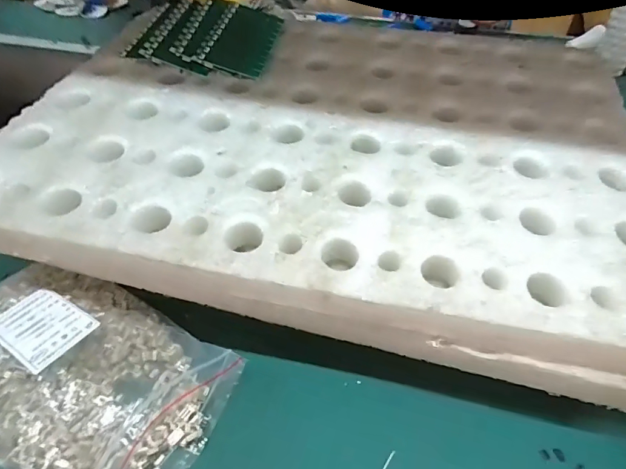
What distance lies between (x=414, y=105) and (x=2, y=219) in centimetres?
35.4

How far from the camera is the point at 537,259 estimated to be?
277mm

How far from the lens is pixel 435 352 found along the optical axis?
0.285 metres

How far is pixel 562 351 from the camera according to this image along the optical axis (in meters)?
0.252

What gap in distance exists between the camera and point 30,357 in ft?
0.998

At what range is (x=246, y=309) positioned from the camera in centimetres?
31.5

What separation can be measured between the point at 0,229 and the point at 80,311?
0.269 ft

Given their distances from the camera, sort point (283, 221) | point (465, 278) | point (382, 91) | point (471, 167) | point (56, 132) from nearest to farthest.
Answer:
point (465, 278) → point (283, 221) → point (471, 167) → point (56, 132) → point (382, 91)

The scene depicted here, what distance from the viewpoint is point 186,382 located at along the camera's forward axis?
1.103 ft

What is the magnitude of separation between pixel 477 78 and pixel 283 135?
0.224m

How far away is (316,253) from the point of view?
285 mm

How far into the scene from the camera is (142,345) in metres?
0.360

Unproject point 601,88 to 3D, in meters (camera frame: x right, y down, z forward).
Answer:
(0.296, -0.150, 0.404)

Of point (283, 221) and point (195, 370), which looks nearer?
point (283, 221)

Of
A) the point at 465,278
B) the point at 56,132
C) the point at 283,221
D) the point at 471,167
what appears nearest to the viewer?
the point at 465,278

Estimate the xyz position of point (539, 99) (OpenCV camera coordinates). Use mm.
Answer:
(226, -135, 396)

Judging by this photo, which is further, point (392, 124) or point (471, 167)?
point (392, 124)

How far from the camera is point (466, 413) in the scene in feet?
1.068

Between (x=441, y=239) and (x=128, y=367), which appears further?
(x=128, y=367)

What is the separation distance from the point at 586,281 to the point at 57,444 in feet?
1.257

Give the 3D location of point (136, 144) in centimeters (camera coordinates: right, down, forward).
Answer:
(-15.0, -7.7, 35.8)

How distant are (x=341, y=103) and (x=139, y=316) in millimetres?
272
